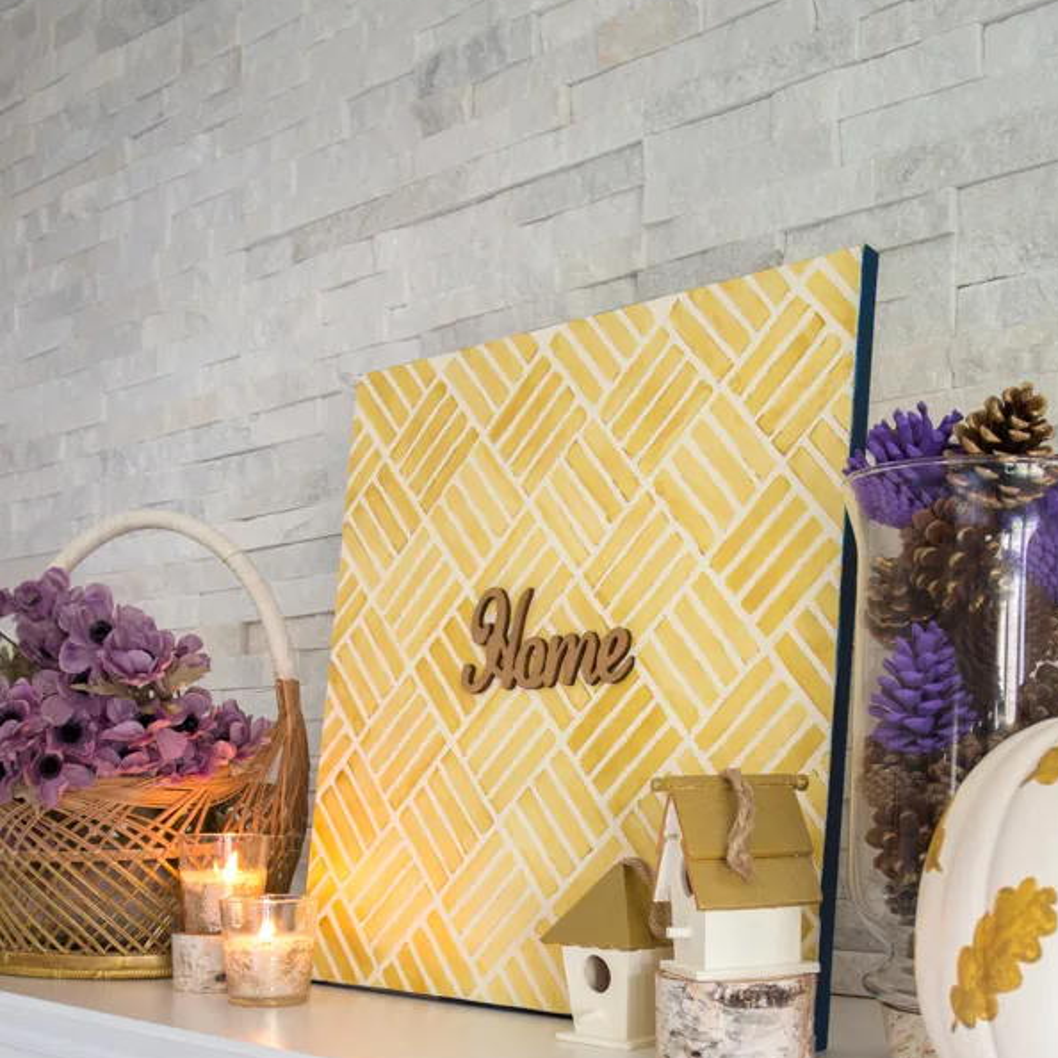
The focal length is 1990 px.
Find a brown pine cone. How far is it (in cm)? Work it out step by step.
Pixel: (905, 839)
Opposite edges: (895, 912), (918, 775)
Apparent span = sqrt((918 - 895)**2 + (912 - 775)**2) = 139 px
True span ~ 7.5 cm
Depth = focal length * true span / apparent span = 1990 * 7.5 / 139 = 107.4 cm
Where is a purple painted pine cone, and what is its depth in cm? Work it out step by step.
Pixel: (921, 695)
Opposite edges: (918, 754), (930, 620)
Apparent span = sqrt((930 - 918)**2 + (754 - 620)**2) = 135 px
True span ~ 7.0 cm
Depth = focal length * true span / apparent span = 1990 * 7.0 / 135 = 103.2 cm
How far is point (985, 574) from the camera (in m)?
1.020
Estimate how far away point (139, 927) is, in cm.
147.9
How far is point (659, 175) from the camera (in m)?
1.457
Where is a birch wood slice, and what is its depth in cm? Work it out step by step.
Pixel: (736, 1026)
Opposite edges: (656, 1025), (814, 1028)
Apparent span = sqrt((814 - 656)**2 + (1028 - 1025)**2) = 158 px
True span ~ 8.5 cm
Depth = focal length * true span / apparent span = 1990 * 8.5 / 158 = 107.1 cm
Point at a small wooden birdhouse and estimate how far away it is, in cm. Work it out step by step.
Pixel: (736, 875)
Opposite edges: (729, 772), (741, 978)
Apparent span = sqrt((741 - 729)**2 + (978 - 772)**2) = 206 px
True span ~ 11.2 cm
Depth = focal length * true span / apparent span = 1990 * 11.2 / 206 = 108.2 cm
